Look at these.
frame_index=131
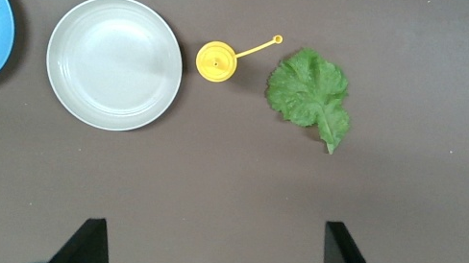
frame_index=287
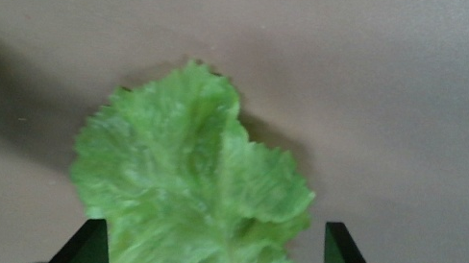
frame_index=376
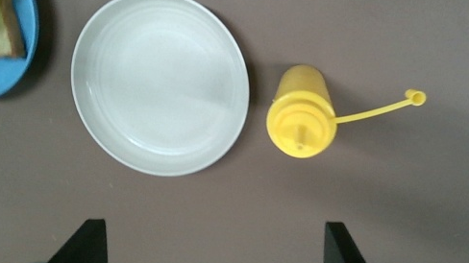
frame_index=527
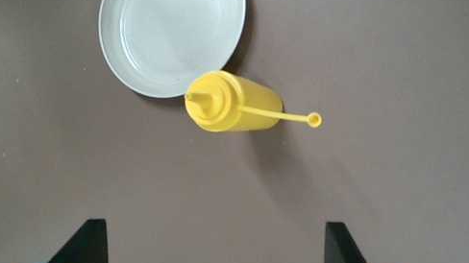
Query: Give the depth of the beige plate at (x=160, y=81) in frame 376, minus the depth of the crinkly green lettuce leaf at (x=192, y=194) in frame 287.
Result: 22.7cm
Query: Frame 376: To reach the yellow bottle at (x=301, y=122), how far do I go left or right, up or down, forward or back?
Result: right 4.9cm / up 3.2cm / forward 8.2cm
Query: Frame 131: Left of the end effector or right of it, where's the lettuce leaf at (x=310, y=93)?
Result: right
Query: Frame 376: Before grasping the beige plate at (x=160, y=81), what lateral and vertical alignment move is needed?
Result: left 7.9cm / up 4.6cm
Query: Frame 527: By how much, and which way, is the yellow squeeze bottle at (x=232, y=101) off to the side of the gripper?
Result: right 0.3cm
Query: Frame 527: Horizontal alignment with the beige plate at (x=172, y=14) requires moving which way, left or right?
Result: left
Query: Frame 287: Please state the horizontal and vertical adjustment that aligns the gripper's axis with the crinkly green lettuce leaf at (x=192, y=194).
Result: left 1.4cm / up 0.8cm
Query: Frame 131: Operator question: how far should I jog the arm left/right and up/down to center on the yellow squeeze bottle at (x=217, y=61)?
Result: left 1.6cm / up 6.6cm
